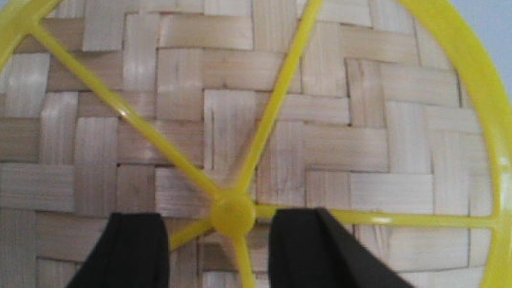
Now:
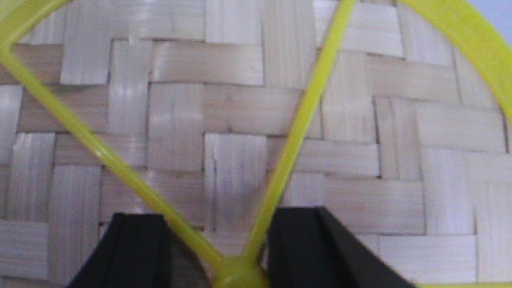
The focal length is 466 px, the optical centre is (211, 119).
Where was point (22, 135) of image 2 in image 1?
[50, 94]
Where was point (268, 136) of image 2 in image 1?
[256, 91]
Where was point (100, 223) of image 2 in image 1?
[118, 164]
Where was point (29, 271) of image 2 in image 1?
[58, 206]
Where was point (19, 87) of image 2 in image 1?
[47, 55]
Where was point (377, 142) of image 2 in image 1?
[348, 96]
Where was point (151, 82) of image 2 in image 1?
[158, 48]
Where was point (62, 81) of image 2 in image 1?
[84, 48]
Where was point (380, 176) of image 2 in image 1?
[350, 124]
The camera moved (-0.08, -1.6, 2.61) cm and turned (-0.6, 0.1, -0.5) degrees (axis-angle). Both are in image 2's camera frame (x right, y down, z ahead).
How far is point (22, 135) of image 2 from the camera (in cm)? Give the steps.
Same point in image 1: (50, 94)
Lens distortion: small
Without the rotation = (50, 94) rotated by (0.6, -0.1, 0.5) degrees = (49, 88)
Parallax in y = 88 − 135 = -47 px
Pixels from centre = 88 − 119 = -31 px
Depth = (focal length × move down − pixels from centre × move ahead) / parallax = (466 × (-1.6) − (-31) × 2.61) / (-47) = (-745.6 − (-80.91)) / (-47) = -664.69 / (-47) = 14.1 cm
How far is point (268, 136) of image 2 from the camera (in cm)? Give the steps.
Same point in image 1: (256, 91)
Lens distortion: small
Without the rotation = (256, 91) rotated by (0.6, -0.1, 0.5) degrees = (255, 86)
Parallax in y = 86 − 136 = -50 px
Pixels from centre = 86 − 119 = -33 px
Depth = (focal length × move down − pixels from centre × move ahead) / parallax = (466 × (-1.6) − (-33) × 2.61) / (-50) = (-745.6 − (-86.13)) / (-50) = -659.47 / (-50) = 13.2 cm
